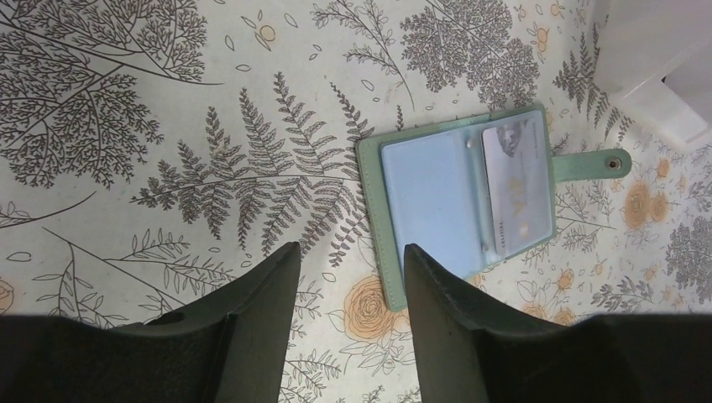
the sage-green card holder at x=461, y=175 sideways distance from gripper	right: 6.7 cm
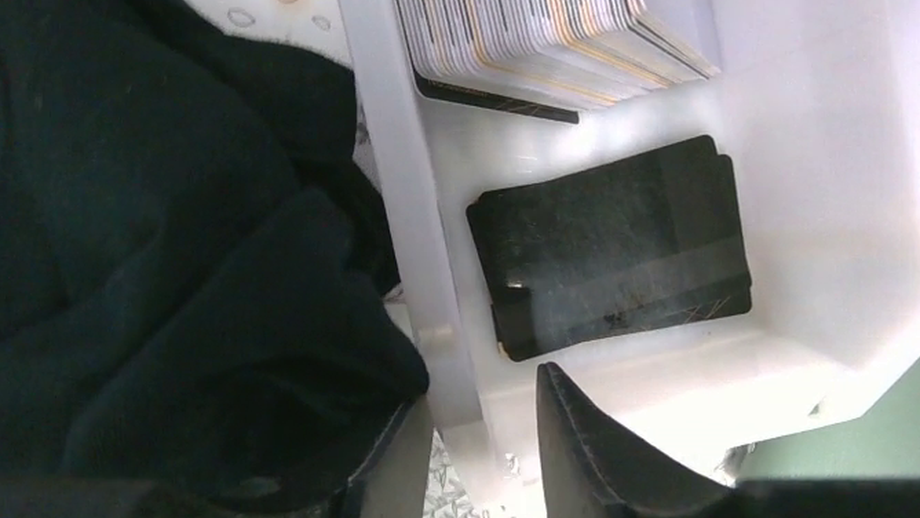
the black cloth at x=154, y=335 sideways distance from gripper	left: 5.3 cm
